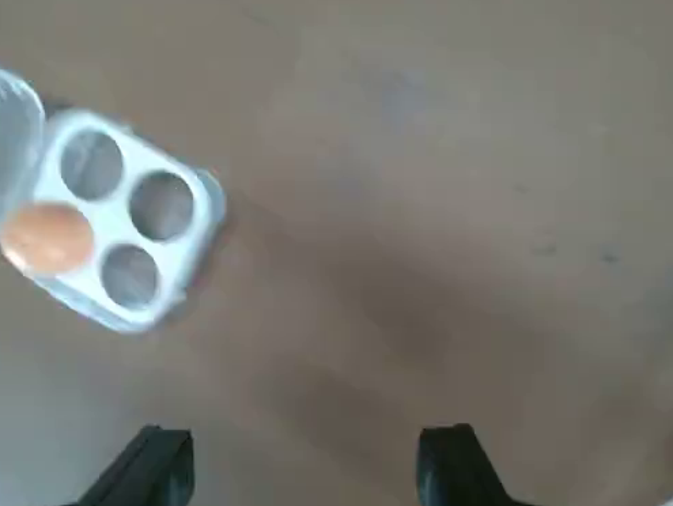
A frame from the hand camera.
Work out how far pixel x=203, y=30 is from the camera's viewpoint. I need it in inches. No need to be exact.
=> 12 inches
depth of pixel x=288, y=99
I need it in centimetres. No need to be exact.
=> 30 centimetres
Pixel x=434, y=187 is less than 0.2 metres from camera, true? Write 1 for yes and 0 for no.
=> 0
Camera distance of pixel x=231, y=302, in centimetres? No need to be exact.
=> 33 centimetres
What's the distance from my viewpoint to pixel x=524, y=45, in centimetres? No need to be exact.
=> 28 centimetres
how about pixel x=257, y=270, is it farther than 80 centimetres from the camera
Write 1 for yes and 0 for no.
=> 0
